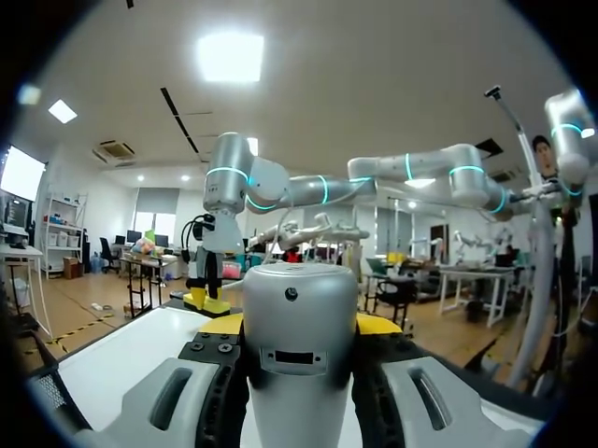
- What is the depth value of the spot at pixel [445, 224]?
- 4.52 m
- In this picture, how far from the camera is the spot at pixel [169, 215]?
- 4.11 m
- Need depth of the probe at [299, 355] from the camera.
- 0.07 m
